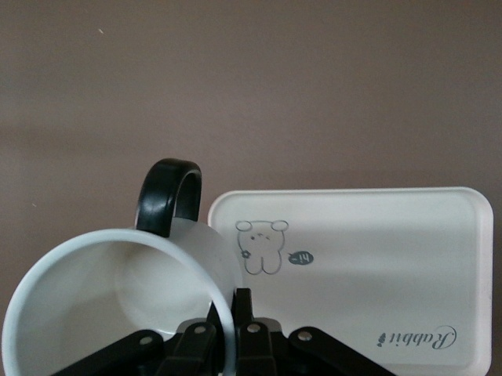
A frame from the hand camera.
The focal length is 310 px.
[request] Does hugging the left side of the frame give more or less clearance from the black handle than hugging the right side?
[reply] less
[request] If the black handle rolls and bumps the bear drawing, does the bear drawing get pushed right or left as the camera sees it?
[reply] right
